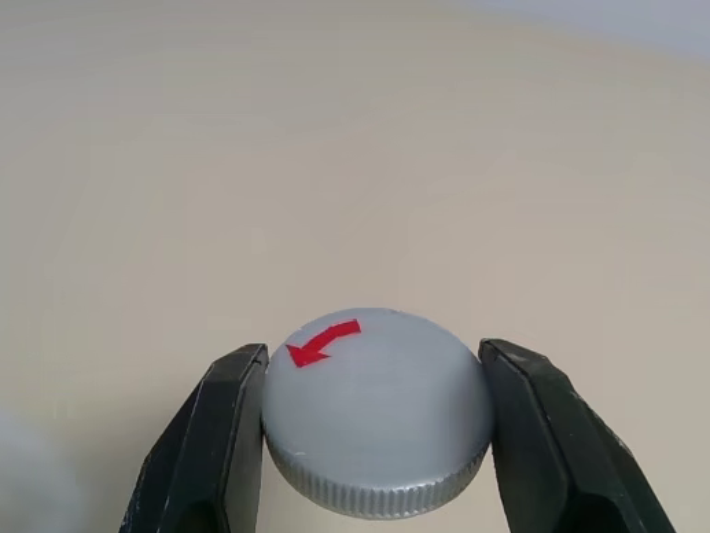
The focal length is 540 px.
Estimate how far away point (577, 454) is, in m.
0.083
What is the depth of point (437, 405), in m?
0.110
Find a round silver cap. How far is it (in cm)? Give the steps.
Location: (376, 410)
Opposite edges: (262, 413), (490, 413)
Span in the image = 490 − 262 = 228 px
True span ≈ 4.7 cm
Distance from the camera = focal length × true span ÷ span in the image = 540 × 4.7 ÷ 228 = 11.1 cm
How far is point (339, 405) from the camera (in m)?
0.110
